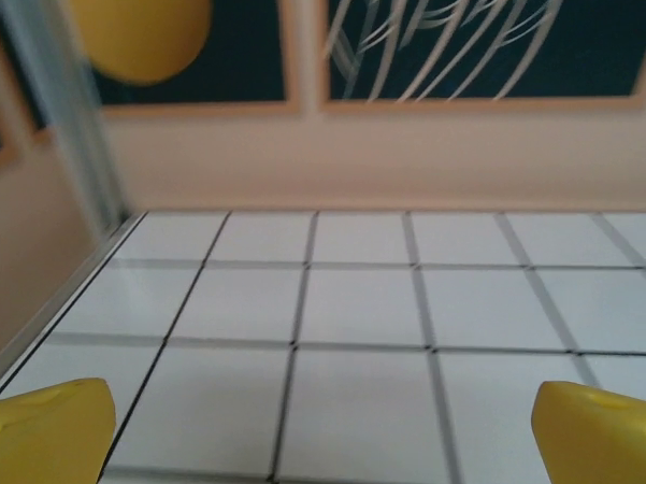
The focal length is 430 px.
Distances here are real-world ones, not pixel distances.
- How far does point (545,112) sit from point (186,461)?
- 45 centimetres.
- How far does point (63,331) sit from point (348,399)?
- 23 centimetres.
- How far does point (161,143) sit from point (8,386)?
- 30 centimetres.
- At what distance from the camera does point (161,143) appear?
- 49 centimetres.
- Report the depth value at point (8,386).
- 29 centimetres.
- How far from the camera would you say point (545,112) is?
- 44 centimetres.
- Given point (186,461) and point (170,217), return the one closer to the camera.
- Point (186,461).
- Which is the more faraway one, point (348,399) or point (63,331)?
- Point (63,331).
